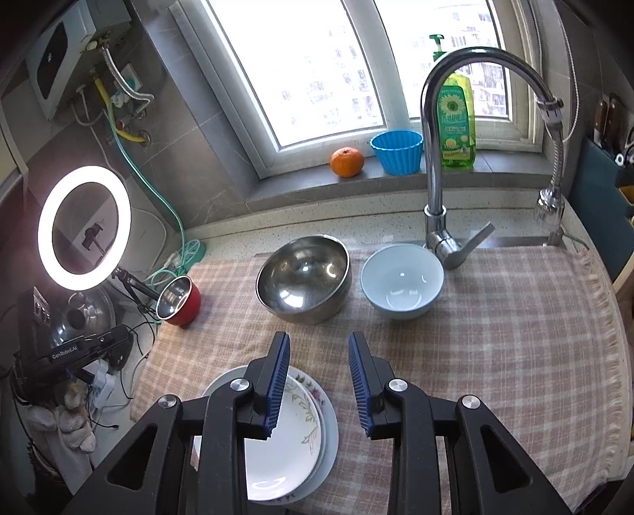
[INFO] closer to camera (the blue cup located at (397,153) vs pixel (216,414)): pixel (216,414)
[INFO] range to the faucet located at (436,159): 262 mm
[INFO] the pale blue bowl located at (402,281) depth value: 331 mm
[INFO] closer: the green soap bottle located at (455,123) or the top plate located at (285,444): the top plate
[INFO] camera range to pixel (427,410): 63 mm
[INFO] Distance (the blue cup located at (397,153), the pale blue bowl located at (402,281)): 249 mm
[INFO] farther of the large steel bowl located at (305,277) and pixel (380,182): pixel (380,182)
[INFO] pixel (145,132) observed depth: 433 mm
